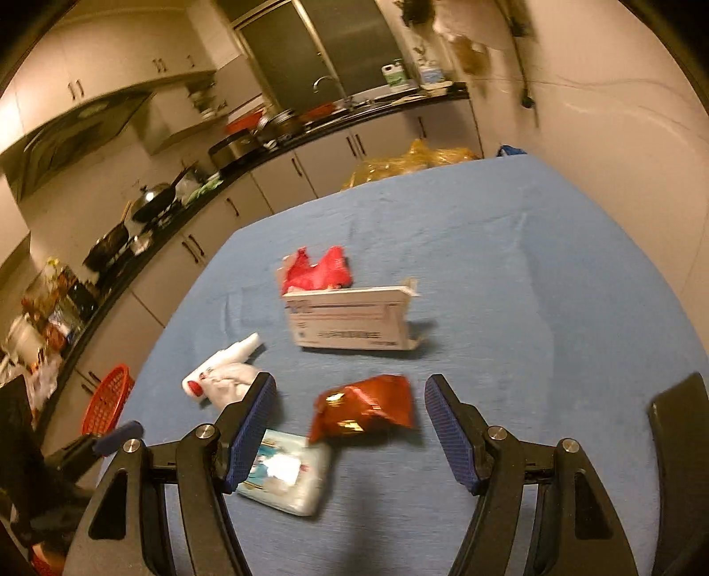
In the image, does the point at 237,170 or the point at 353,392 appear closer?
the point at 353,392

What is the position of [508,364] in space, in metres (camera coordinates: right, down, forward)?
(0.111, 0.041, 0.162)

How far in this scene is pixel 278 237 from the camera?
1.533ft

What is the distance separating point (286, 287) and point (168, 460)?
23.1 cm

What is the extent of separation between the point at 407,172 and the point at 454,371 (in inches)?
28.59

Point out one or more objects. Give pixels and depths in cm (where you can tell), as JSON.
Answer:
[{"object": "crumpled red foil wrapper", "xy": [364, 408], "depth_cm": 15.4}, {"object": "torn red wrapper", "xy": [317, 270], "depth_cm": 31.5}, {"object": "blue-clothed table", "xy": [532, 275], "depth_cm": 20.5}, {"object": "red mesh basket", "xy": [109, 399]}, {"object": "white cardboard box", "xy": [350, 324], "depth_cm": 20.7}]

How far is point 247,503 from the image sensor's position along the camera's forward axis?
0.152 meters

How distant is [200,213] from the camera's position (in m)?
1.165

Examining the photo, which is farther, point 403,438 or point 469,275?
point 469,275

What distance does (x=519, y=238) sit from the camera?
0.243 metres

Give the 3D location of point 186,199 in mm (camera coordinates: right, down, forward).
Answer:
(-966, -635, 1323)

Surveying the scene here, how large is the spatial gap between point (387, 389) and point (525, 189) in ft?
1.132

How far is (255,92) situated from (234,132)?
377 millimetres

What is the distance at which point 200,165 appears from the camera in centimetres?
171.1

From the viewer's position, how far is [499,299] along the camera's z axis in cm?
20.4

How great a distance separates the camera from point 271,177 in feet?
5.118

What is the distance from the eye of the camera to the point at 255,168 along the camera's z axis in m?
1.517

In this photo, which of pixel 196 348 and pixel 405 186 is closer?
pixel 196 348
